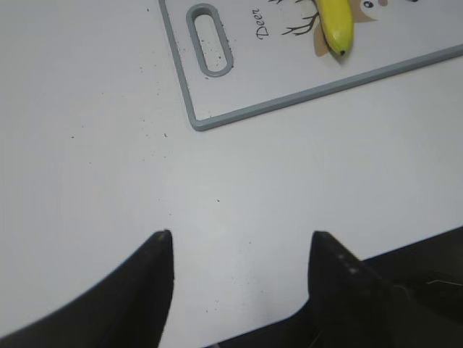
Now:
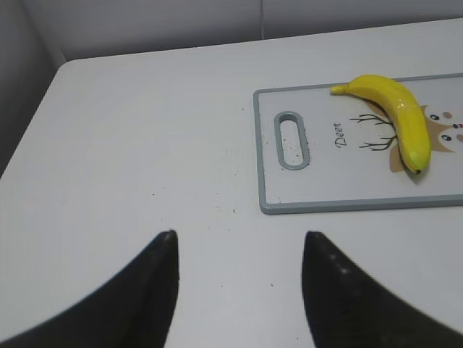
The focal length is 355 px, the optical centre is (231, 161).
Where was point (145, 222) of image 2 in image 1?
[73, 169]
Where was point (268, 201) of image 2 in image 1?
[198, 118]
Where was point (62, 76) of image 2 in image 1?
out of view
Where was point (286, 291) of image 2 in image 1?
[233, 204]
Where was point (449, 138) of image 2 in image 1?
[371, 5]
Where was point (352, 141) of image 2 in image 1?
[274, 29]
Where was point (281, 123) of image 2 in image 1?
[195, 20]
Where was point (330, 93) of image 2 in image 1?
out of view
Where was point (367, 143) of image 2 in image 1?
[289, 28]
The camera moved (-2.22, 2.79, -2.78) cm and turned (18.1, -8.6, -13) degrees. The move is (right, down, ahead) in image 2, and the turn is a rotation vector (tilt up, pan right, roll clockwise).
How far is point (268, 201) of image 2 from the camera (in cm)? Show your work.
Match in image 1: (198, 118)
Lens distortion: small
Corrected for the turn = (198, 118) rotated by (-18.1, 8.6, 13) degrees = (249, 230)
Parallax in y = 230 − 201 = 29 px
Pixels from centre = 230 − 161 = 69 px
Depth = (focal length × move down − pixels from centre × move ahead) / parallax = (355 × 2.79 − 69 × (-2.78)) / 29 = (990.45 − (-191.82)) / 29 = 1182.27 / 29 = 40.8 cm
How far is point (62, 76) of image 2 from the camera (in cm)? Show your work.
Match in image 1: out of view, so can't triangulate
Depth ≈ 64.2 cm
